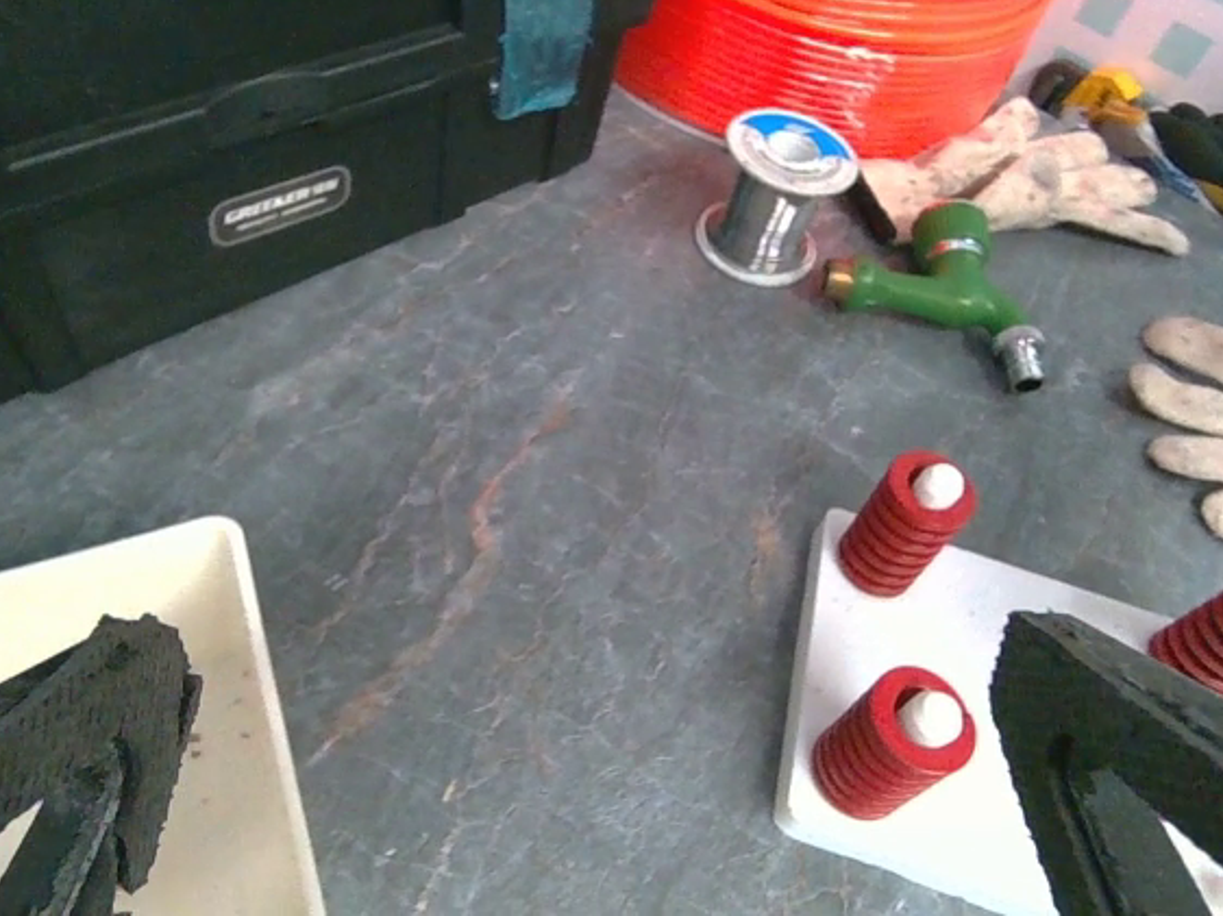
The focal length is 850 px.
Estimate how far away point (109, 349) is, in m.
0.345
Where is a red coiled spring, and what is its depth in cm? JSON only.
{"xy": [871, 764], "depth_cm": 24.4}
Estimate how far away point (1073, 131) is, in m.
0.583
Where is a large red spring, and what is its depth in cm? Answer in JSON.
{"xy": [919, 503], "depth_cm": 28.3}
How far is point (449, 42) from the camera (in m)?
0.331
